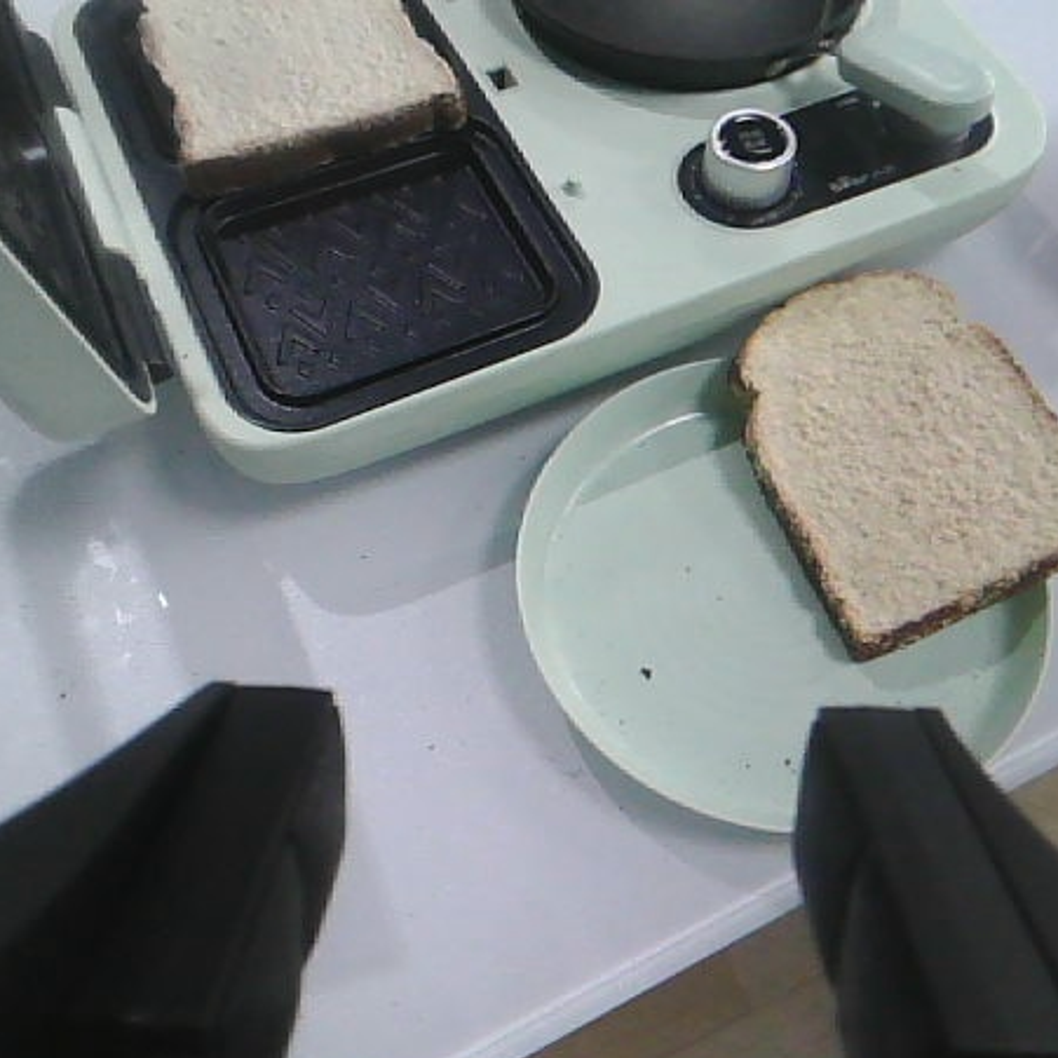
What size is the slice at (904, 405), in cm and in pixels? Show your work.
Real size ≈ 13.6 cm
Edges: (844, 283), (1001, 598)
Apparent size = sqrt((1001 - 844)^2 + (598 - 283)^2) = 352 px
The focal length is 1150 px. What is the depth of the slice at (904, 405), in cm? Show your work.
Depth = focal length * real size / apparent size = 1150 * 13.6 / 352 = 44.4 cm
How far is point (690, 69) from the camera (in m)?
0.462
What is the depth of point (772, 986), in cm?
110.2
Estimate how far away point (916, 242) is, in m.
0.463
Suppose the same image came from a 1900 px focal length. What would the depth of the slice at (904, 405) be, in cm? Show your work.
Depth = focal length * real size / apparent size = 1900 * 13.6 / 352 = 73.4 cm
